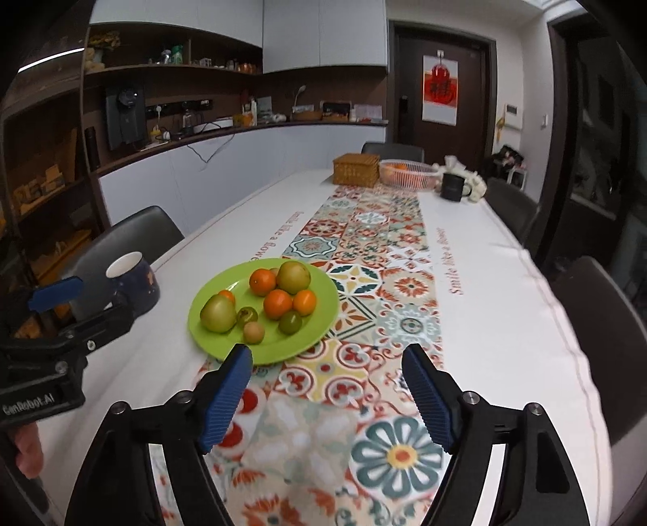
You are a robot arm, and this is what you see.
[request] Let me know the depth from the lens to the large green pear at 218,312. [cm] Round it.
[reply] Approx. 29 centimetres
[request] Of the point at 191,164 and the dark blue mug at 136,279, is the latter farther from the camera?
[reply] No
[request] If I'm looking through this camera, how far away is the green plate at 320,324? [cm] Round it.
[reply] Approx. 31 centimetres
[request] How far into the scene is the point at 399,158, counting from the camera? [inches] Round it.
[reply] Approx. 48 inches
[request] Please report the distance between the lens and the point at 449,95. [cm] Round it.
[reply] Approx. 160 centimetres
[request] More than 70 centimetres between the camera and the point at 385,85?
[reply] Yes
